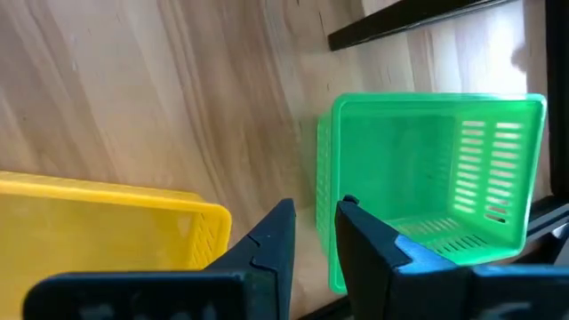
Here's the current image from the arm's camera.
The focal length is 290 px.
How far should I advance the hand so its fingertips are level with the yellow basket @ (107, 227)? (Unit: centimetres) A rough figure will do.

approximately 5 centimetres

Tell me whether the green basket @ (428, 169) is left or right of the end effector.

right

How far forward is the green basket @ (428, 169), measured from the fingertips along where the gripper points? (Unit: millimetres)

approximately 128 millimetres

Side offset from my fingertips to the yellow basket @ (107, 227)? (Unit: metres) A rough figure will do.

0.12 metres left

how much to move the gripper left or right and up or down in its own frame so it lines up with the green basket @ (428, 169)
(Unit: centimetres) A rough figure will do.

10 centimetres right; 4 centimetres down

